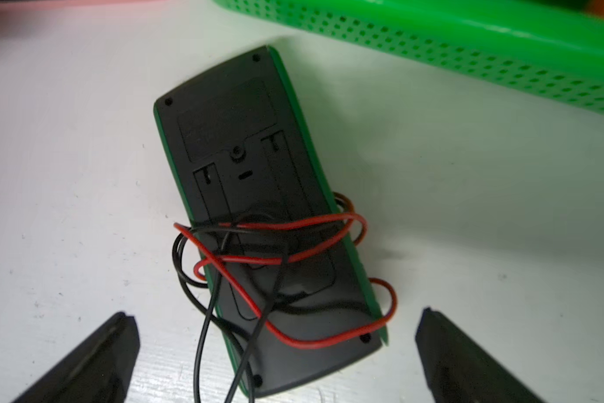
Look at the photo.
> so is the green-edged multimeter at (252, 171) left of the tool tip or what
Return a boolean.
True
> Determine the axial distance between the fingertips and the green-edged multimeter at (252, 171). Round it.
3 in
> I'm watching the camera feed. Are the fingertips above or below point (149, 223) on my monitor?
Below
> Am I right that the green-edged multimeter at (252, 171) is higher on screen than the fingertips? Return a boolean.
True
